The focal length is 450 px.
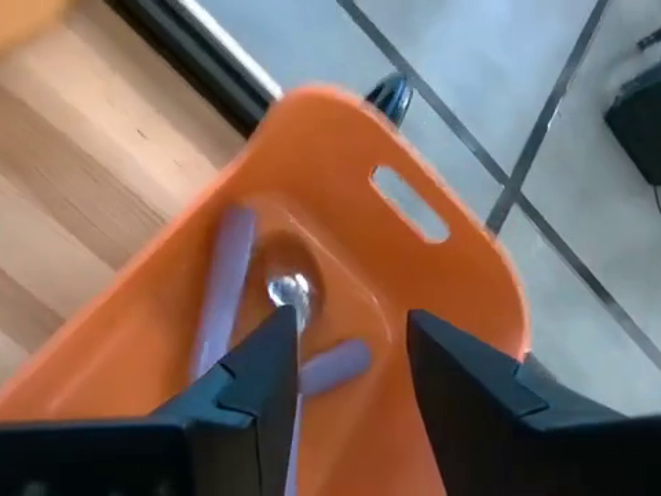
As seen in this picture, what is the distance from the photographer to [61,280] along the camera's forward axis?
0.182m

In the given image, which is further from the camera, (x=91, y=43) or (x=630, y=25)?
(x=630, y=25)

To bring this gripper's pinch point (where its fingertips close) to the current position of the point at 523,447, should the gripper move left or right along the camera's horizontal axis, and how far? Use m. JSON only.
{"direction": "right", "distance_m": 0.016}

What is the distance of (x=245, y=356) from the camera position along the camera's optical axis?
76mm

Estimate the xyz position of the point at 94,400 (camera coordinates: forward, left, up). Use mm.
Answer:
(174, 94, -60)

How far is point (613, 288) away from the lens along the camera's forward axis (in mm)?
2060

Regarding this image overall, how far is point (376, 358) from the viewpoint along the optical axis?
0.241 meters

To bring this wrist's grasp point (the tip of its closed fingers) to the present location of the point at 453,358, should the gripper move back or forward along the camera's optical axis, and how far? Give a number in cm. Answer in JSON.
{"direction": "back", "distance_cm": 3.2}

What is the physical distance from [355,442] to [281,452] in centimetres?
15.1

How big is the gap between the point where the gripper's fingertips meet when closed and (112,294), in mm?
88

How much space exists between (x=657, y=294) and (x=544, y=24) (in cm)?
152.6

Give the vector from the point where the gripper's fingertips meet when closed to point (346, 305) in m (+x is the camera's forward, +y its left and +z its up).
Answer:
(0.133, 0.000, -0.012)

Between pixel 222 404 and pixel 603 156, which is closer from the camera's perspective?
pixel 222 404

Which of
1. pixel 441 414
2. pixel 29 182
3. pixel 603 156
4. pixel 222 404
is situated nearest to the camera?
pixel 222 404

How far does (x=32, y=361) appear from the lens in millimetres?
126

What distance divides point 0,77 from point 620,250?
2.525m

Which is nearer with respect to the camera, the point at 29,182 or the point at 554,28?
the point at 29,182

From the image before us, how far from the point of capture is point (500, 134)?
75.54 inches

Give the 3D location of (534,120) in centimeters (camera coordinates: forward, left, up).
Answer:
(209.3, -95.4, 59.5)

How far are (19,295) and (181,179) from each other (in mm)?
86

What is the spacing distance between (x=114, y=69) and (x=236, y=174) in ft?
0.314

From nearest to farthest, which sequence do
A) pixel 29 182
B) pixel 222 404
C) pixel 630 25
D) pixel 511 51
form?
pixel 222 404 < pixel 29 182 < pixel 511 51 < pixel 630 25

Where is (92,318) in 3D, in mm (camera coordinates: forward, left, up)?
(147, 79, -24)

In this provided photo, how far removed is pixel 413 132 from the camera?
1639 mm

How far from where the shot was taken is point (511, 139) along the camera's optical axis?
1952mm

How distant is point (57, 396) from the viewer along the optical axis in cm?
16.8

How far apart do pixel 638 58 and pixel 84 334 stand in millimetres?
3729
